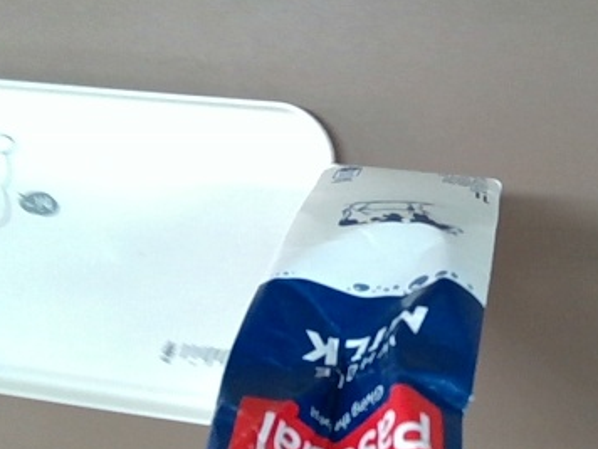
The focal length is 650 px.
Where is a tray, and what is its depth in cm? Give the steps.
Position in the image: (96, 253)
Edge pixels: (80, 406), (107, 90)
Size in the image = √((107 - 80)² + (406 - 90)²) = 317 px
Actual size ≈ 22.7 cm
Distance from the camera = focal length × actual size / size in the image = 650 × 22.7 / 317 = 46.5 cm
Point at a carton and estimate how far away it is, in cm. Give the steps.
Position in the image: (348, 385)
Edge pixels: (212, 423), (461, 434)
Size in the image = √((461 - 212)² + (434 - 423)²) = 249 px
Actual size ≈ 5.0 cm
Distance from the camera = focal length × actual size / size in the image = 650 × 5.0 / 249 = 13.1 cm
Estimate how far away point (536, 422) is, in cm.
43.0
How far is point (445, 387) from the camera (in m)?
0.130
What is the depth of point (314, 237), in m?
0.191
